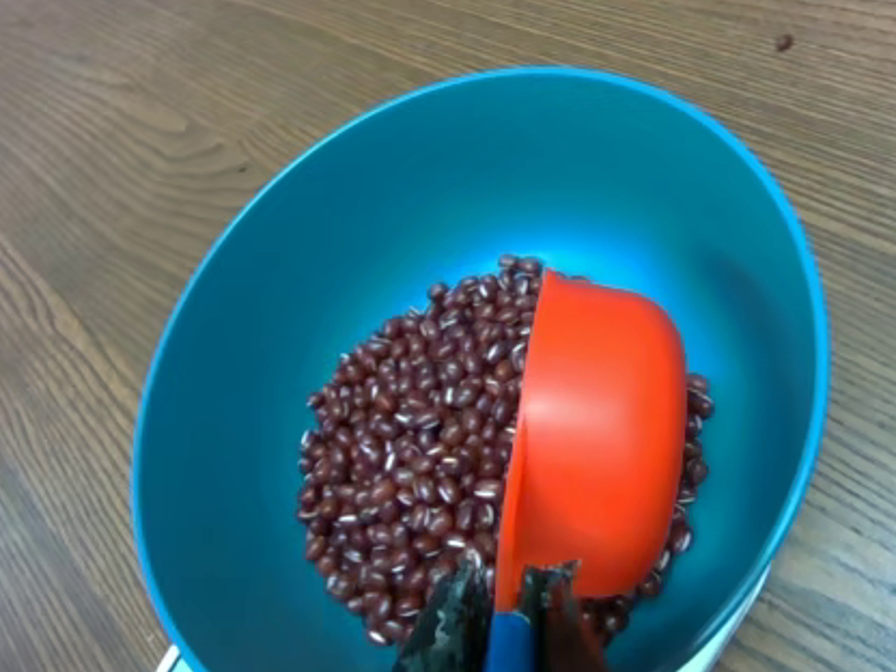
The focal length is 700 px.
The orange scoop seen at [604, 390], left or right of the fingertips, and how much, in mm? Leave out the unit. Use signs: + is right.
13
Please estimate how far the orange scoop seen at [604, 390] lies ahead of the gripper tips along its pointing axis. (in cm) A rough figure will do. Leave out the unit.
3
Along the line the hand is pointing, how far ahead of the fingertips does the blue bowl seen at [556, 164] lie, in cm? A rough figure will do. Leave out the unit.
14
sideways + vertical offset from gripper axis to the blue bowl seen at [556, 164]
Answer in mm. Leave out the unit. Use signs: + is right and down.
9, -37
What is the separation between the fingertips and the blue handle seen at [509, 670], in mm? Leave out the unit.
26
